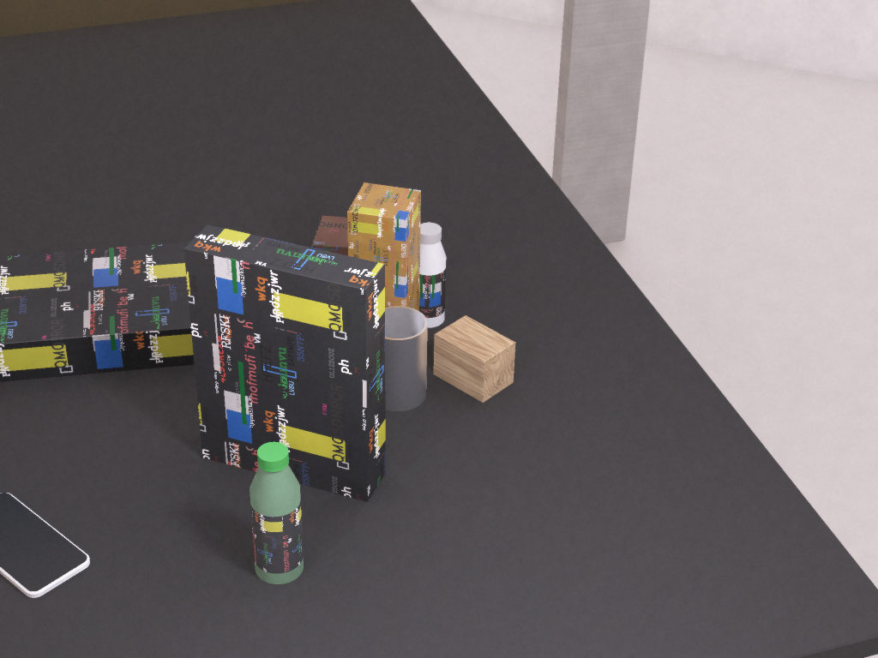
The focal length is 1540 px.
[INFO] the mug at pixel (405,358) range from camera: 1.74 m
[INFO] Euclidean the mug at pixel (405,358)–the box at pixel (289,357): 0.20 m
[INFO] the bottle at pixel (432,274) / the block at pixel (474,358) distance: 0.15 m
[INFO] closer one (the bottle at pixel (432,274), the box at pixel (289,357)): The box
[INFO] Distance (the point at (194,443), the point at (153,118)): 0.79 m
